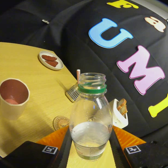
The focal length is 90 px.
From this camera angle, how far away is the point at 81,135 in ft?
0.309

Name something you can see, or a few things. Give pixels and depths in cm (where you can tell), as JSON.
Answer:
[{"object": "small white plate", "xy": [50, 60], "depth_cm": 62.4}, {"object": "white holder", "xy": [117, 113], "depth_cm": 32.9}, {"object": "beige cup", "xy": [13, 97]}, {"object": "clear bottle", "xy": [91, 116]}, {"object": "round coaster", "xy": [60, 122], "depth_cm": 29.0}, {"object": "wooden table", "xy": [5, 62]}]

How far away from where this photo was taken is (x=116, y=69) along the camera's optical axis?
2.020ft

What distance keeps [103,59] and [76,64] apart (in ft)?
0.727

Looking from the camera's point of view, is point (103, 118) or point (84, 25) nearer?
point (103, 118)

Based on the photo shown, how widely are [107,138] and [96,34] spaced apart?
0.756m

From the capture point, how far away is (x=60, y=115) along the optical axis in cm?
32.7

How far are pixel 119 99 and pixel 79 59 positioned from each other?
0.473 metres

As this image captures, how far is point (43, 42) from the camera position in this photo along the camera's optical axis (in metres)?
0.796

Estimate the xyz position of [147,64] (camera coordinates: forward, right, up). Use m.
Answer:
(0.531, 0.470, 0.184)

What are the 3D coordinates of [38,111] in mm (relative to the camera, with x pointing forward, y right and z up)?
(269, -164, -107)

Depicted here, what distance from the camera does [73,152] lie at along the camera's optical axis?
0.211 m

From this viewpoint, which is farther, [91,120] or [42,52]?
[42,52]

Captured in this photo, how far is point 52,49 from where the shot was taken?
2.570ft

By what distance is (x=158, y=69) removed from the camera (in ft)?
1.657

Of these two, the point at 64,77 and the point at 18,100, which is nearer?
the point at 18,100

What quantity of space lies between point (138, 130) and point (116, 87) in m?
0.546

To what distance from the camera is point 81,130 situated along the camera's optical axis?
0.095 m
